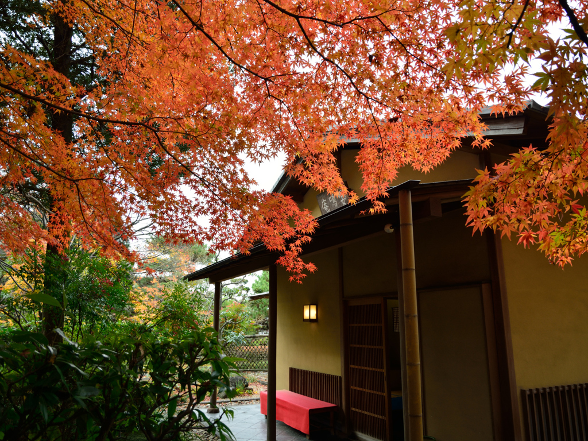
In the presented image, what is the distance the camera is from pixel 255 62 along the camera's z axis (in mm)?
3705

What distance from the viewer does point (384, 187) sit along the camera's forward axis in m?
3.67

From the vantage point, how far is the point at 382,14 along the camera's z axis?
3221mm

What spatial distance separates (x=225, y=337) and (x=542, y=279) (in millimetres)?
8682

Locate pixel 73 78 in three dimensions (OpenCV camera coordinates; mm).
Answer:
(-3949, -2532, 6910)

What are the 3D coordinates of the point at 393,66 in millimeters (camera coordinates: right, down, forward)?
(861, -1340, 3357)

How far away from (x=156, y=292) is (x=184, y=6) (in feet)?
39.6

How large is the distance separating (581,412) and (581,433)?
227 millimetres

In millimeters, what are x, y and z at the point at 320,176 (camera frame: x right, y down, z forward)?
(303, -498, 4383)

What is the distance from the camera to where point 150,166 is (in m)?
7.23

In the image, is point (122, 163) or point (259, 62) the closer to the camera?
point (259, 62)

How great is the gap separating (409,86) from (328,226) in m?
2.16

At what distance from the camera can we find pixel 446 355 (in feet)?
15.4

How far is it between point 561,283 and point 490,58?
3.75 meters

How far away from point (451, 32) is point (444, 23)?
1.22m

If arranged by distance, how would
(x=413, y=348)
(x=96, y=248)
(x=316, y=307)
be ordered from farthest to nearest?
1. (x=316, y=307)
2. (x=96, y=248)
3. (x=413, y=348)

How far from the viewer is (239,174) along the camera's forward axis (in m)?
4.29

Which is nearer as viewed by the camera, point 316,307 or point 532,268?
point 532,268

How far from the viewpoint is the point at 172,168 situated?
4.54 metres

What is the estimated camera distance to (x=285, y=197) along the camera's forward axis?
4.38 m

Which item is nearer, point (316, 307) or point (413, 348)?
point (413, 348)

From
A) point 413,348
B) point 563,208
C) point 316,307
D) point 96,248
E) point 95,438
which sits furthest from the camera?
point 316,307

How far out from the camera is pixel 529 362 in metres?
4.29
